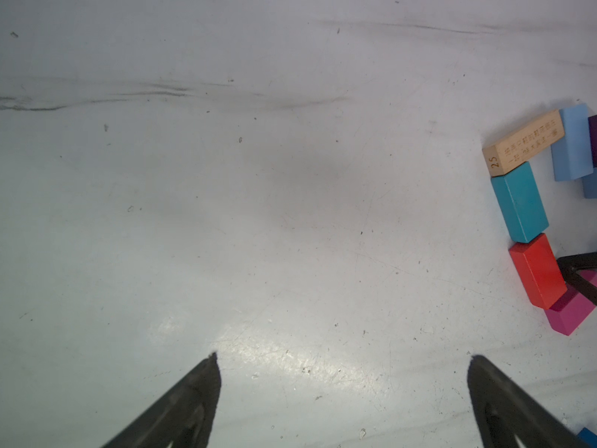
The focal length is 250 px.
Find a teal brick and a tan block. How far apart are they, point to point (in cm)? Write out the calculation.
Teal brick: pixel (515, 185), depth ≈ 20.8 cm
Tan block: pixel (535, 137), depth ≈ 21.1 cm
Gap in the image plane ≈ 4.3 cm
Depth gap = 21.1 - 20.8 = 0.3 cm
Straight-line distance = sqrt(gap in the image plane^2 + depth gap^2) = sqrt(4.3^2 + 0.3^2) = 4.3 cm
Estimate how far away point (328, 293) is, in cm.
18.5
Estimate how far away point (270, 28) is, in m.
0.162
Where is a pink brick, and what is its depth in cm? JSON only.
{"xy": [572, 308], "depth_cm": 23.2}
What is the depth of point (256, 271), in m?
0.170
